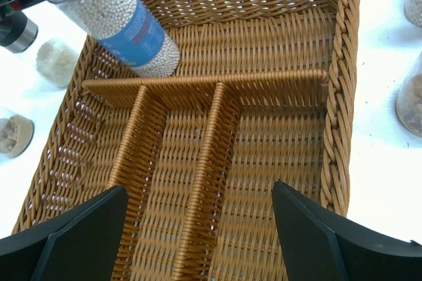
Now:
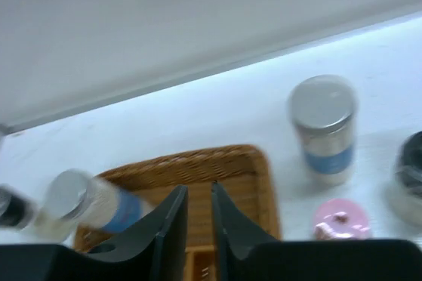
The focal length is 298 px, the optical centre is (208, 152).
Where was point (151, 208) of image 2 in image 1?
[176, 48]
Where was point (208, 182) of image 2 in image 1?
[256, 21]
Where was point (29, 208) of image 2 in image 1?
[27, 28]
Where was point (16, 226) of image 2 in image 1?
[10, 46]
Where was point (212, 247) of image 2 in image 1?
[253, 76]
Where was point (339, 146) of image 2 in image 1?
out of view
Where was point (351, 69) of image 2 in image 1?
out of view
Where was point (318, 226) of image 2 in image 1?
out of view
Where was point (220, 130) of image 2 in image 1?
out of view
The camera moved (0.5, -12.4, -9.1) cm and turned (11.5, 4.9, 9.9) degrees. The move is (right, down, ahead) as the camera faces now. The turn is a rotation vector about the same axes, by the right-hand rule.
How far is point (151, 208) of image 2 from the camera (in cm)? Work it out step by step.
Match in image 1: (176, 48)
Lens distortion: small
Corrected for the turn = (176, 48) rotated by (-11.5, -4.9, -9.9) degrees = (140, 119)
Parallax in y = 119 - 208 = -89 px
Pixels from centre = 119 - 152 = -33 px
Depth = (focal length × move down - pixels from centre × move ahead) / parallax = (298 × (-12.4) - (-33) × (-9.1)) / (-89) = (-3695.2 - 300.3) / (-89) = -3995.5 / (-89) = 44.9 cm
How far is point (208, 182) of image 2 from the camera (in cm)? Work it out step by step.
Match in image 1: (256, 21)
Lens distortion: small
Corrected for the turn = (256, 21) rotated by (-11.5, -4.9, -9.9) degrees = (211, 84)
Parallax in y = 84 - 182 = -98 px
Pixels from centre = 84 - 152 = -68 px
Depth = (focal length × move down - pixels from centre × move ahead) / parallax = (298 × (-12.4) - (-68) × (-9.1)) / (-98) = (-3695.2 - 618.8) / (-98) = -4314 / (-98) = 44.0 cm
